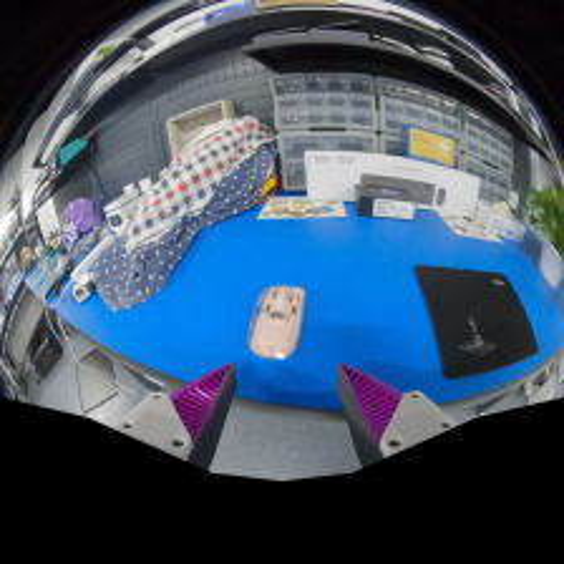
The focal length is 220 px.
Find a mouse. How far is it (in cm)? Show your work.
Position in the image: (275, 331)
Edges: (253, 319), (301, 325)
Size in pixels = √((301 - 253)² + (325 - 319)²) = 48 px
Physical size ≈ 5.7 cm
Distance from the camera = focal length · physical size / size in pixels = 220 · 5.7 / 48 = 26.1 cm
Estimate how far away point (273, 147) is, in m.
0.563
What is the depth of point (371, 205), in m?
0.459
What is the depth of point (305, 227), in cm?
46.3
